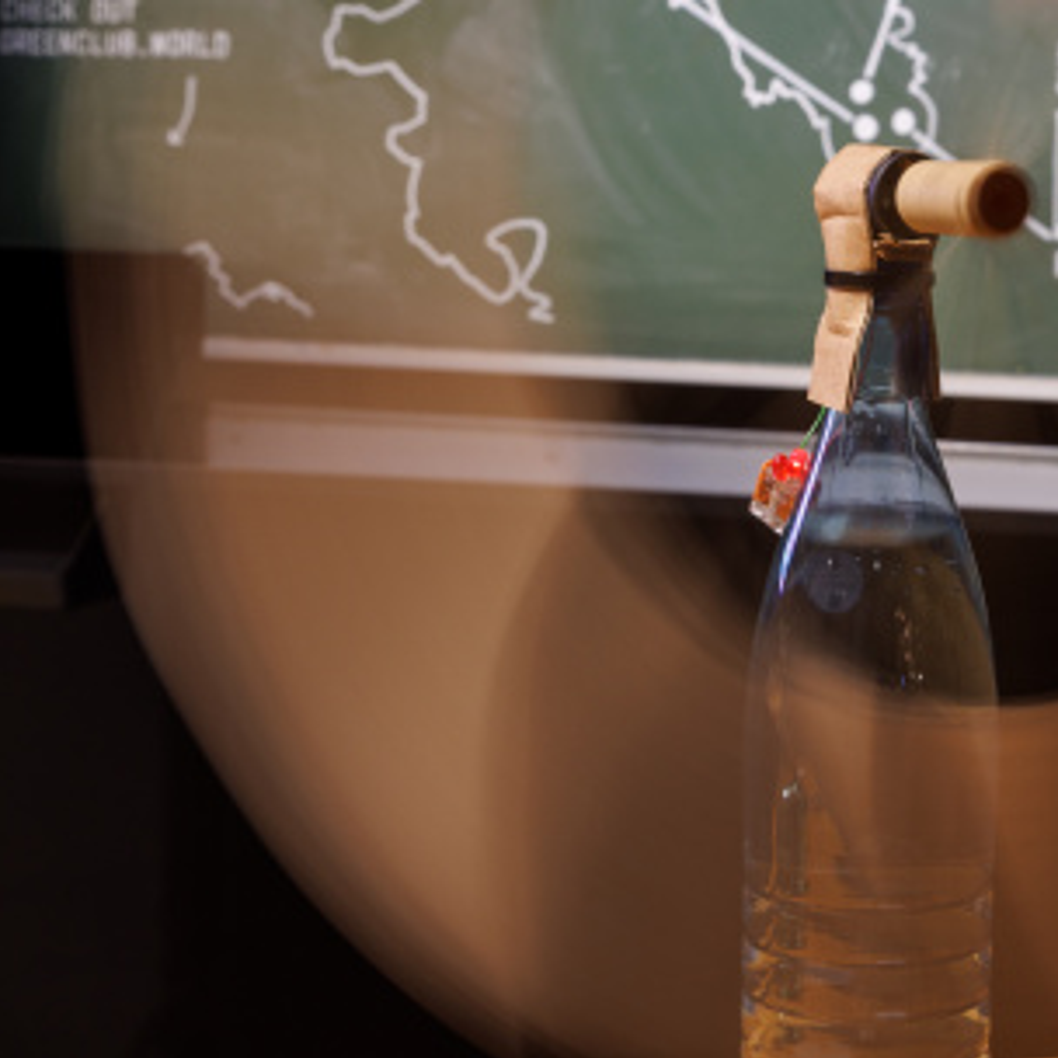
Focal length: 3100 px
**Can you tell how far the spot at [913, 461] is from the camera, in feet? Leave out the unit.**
3.5

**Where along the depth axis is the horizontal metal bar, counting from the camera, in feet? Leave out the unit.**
6.5

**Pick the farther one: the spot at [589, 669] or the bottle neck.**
spot at [589, 669]

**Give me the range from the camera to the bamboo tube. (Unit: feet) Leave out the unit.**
3.2

